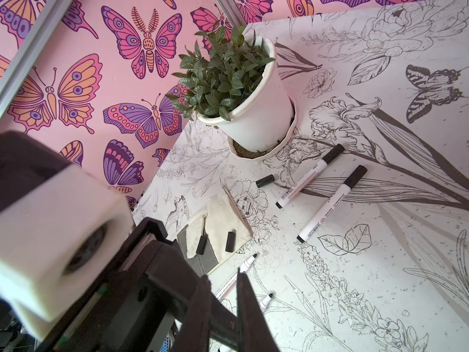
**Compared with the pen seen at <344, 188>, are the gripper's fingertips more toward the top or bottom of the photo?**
Bottom.

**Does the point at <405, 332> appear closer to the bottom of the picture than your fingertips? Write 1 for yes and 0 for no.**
1.

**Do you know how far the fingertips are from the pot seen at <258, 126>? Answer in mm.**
Approximately 291 millimeters.

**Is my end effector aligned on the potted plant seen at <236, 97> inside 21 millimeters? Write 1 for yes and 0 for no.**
0

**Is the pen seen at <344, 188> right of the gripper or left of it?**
Right.

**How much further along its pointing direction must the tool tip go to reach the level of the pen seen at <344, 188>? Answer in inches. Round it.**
Approximately 7 inches.

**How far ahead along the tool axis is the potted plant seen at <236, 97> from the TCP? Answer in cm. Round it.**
Approximately 27 centimeters.

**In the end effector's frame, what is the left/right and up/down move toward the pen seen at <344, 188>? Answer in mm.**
Right: 182 millimeters, down: 63 millimeters.

